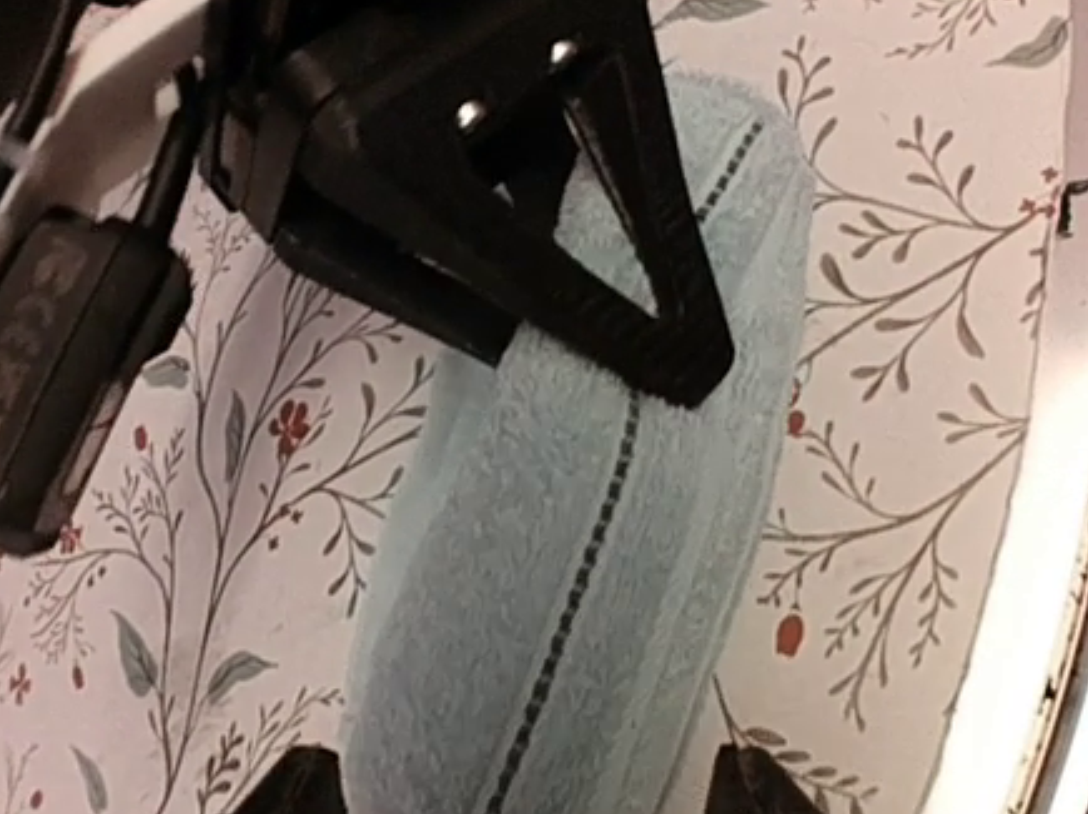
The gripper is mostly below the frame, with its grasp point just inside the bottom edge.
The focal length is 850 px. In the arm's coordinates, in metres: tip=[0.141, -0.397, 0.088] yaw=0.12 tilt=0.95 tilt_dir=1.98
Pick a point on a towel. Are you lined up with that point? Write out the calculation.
Towel: pixel (572, 524)
Where the gripper would land, going straight down: (645, 769)
Gap right in the picture ≈ -0.004 m
Gap up in the picture ≈ 0.042 m
Picture right, in the arm's axes = (cos(yaw), sin(yaw)) = (cos(0.12), sin(0.12)) = (0.993, 0.120)
Picture up, in the arm's axes = (-sin(yaw), cos(yaw)) = (-0.120, 0.993)
Move = gap right × picture right + gap up × picture up = -0.004 × (0.993, 0.120) + 0.042 × (-0.120, 0.993) = (-0.009, 0.041) m
Target = tip + move = (0.141, -0.397) + (-0.009, 0.041) = (0.132, -0.356) m
Distance to move = √((-0.009)² + 0.041²) = 0.042 m
Lined up (within 0.02 m)? 0.042 ≥ 0.02, so no
